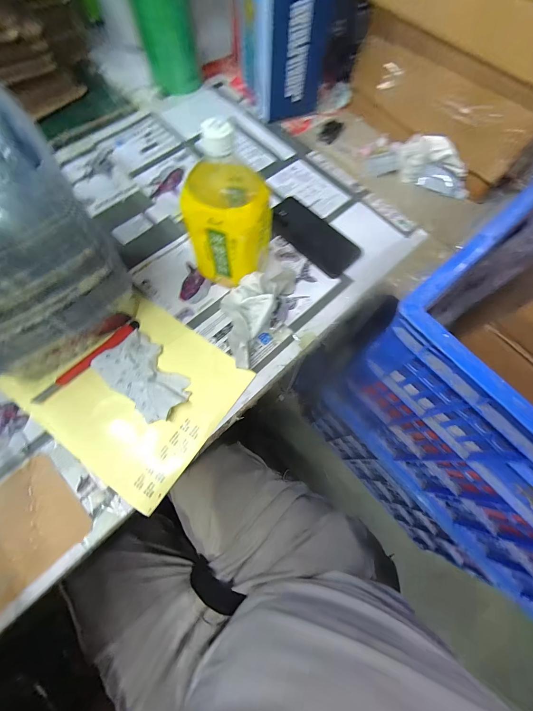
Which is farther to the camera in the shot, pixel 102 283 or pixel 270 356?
pixel 270 356

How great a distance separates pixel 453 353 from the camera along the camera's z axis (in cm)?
31.7

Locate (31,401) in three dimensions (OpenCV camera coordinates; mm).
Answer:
(-300, 59, 367)

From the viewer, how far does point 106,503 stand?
0.330 m

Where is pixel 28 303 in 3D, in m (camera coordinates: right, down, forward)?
(-0.228, -0.050, 0.276)

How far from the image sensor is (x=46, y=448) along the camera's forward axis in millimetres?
352

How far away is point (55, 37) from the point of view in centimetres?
51.2

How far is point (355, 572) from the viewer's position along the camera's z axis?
414mm

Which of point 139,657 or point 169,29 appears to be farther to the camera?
point 169,29

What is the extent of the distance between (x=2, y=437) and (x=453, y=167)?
787 mm

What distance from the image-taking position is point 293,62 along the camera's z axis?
496 mm

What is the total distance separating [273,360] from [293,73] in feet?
1.699

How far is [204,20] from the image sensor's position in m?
0.707

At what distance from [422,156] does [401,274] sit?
0.232 meters

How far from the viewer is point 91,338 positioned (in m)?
0.384

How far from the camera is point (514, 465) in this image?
368 mm

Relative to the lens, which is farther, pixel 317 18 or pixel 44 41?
pixel 44 41

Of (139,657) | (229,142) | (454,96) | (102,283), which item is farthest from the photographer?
(454,96)

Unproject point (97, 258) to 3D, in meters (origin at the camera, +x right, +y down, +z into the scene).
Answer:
(-0.174, -0.099, 0.296)

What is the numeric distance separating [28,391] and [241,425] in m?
0.851

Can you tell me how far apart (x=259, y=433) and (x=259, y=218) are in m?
0.965

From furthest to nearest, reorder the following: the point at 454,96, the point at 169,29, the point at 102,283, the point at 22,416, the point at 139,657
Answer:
the point at 169,29 > the point at 454,96 > the point at 139,657 > the point at 22,416 > the point at 102,283

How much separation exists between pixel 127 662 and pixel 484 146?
0.971 meters
